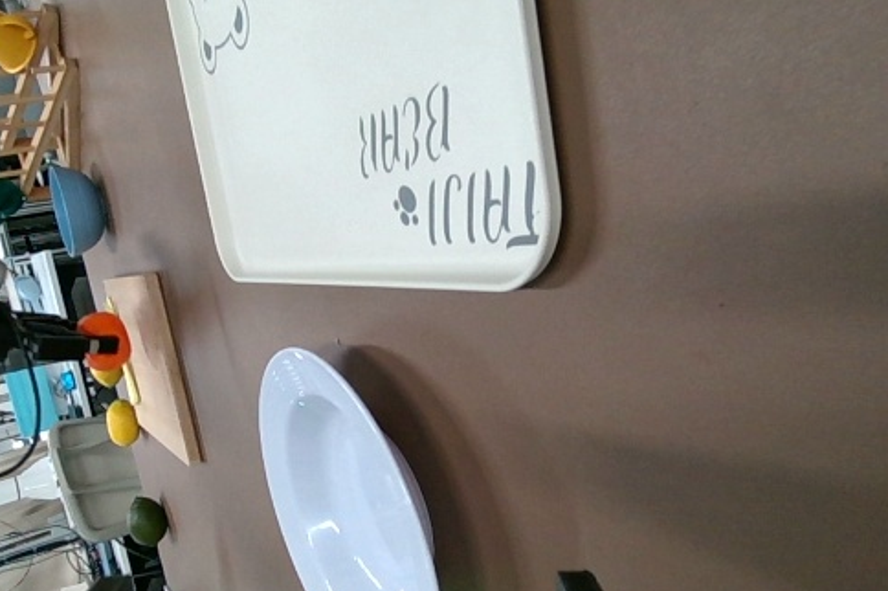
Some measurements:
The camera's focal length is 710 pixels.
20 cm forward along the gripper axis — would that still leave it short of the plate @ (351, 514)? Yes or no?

yes

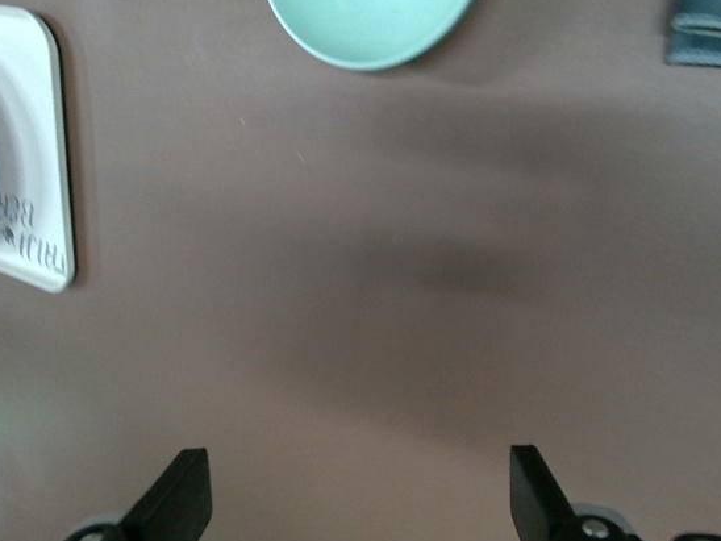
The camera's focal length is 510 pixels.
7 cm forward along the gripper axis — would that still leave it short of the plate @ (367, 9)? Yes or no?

yes

